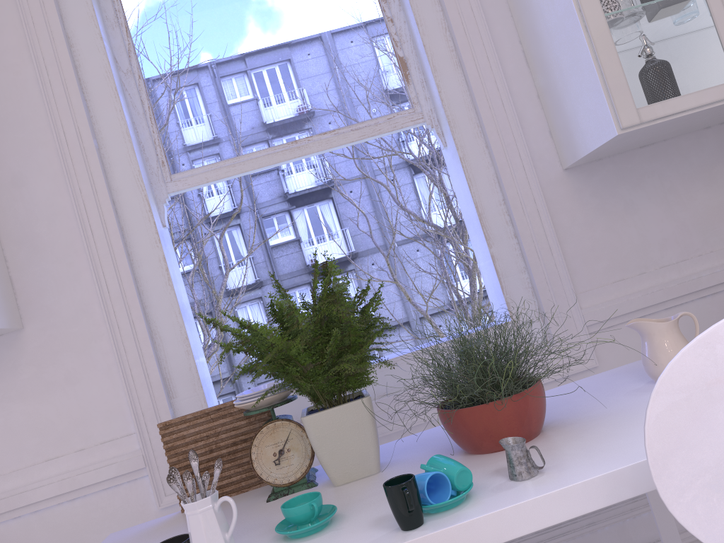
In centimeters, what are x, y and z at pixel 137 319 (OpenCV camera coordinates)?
(-70, 15, 196)

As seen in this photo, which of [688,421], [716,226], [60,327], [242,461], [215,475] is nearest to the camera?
[688,421]

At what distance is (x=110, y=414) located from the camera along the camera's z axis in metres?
1.93

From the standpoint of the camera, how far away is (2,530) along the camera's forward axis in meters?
1.88

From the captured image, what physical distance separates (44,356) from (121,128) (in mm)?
761

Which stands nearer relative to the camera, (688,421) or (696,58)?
(688,421)

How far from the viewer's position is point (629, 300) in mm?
2048

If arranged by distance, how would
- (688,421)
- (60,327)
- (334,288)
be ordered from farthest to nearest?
(60,327) → (334,288) → (688,421)

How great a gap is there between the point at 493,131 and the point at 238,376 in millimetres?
1199

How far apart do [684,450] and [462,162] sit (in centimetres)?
141

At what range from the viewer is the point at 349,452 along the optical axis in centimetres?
140

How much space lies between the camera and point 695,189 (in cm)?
212

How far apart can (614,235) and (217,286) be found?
12.5 feet

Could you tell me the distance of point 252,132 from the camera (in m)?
2.18

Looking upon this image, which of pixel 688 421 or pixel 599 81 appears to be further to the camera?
pixel 599 81

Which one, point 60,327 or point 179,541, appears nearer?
point 179,541

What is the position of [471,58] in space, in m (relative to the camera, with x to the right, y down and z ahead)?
(0.37, -0.72, 2.11)

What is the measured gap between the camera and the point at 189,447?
1.63 meters

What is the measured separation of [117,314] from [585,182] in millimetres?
1573

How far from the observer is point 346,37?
2.24 meters

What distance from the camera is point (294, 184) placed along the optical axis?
17.7 feet

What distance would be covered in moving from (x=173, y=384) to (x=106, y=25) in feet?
4.11

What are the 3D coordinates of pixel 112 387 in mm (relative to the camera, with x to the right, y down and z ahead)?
(-769, 356, 1934)
